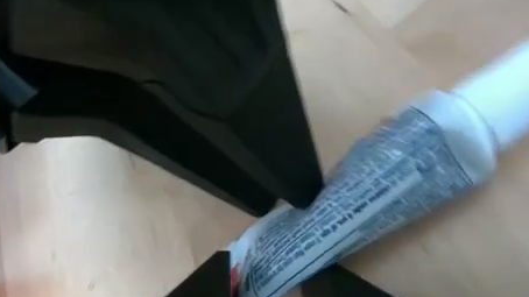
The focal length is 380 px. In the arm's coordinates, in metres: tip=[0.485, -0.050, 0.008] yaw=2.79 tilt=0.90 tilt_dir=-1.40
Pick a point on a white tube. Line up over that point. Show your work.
White tube: pixel (383, 179)
Where the gripper would land: (268, 272)
Error right in the picture ≈ 0.037 m
Error up in the picture ≈ 0.017 m
Picture right, in the arm's axes = (cos(yaw), sin(yaw)) = (cos(2.79), sin(2.79)) = (-0.939, 0.344)
Picture up, in the arm's axes = (-sin(yaw), cos(yaw)) = (-0.344, -0.939)
Move = error right * picture right + error up * picture up = 0.037 * (-0.939, 0.344) + 0.017 * (-0.344, -0.939) = (-0.041, -0.003) m
Goal = tip + move = (0.485, -0.050) + (-0.041, -0.003) = (0.444, -0.053) m
Distance to move = sqrt((-0.041)^2 + (-0.003)^2) = 0.041 m
Lined up to begin with (within 0.02 m)? 0.041 >= 0.02, so no
